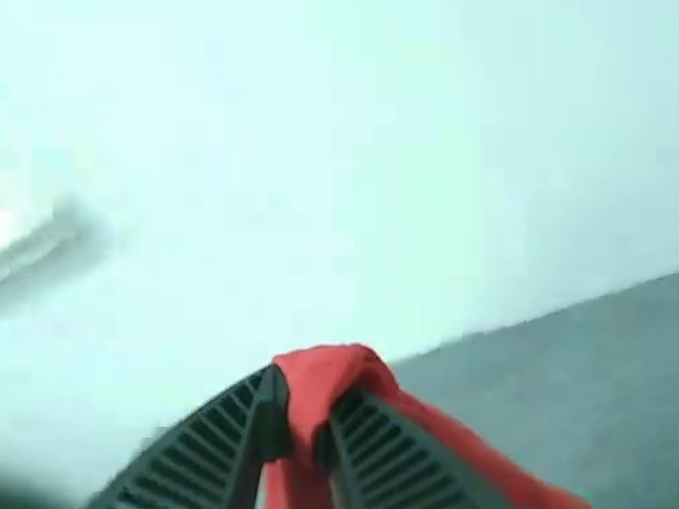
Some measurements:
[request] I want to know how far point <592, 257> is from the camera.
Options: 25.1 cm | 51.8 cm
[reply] 51.8 cm
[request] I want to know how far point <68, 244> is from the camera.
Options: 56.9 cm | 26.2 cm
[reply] 56.9 cm
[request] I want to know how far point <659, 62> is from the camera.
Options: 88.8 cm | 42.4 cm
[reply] 42.4 cm
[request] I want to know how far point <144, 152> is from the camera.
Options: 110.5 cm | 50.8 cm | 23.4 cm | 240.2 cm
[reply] 50.8 cm
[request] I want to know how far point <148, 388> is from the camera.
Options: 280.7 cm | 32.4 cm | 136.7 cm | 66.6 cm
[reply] 66.6 cm
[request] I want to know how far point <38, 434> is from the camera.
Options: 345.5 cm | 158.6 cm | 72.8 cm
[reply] 72.8 cm
